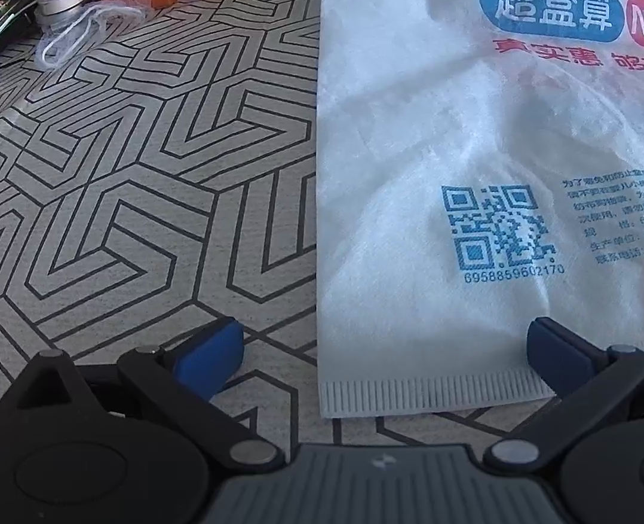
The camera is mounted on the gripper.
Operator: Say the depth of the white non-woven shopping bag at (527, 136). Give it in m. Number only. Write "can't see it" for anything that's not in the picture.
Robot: 0.203
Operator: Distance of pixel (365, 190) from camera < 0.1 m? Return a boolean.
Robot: false
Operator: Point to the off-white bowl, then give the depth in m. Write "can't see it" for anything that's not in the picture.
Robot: can't see it
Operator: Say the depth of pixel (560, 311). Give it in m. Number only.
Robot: 0.145
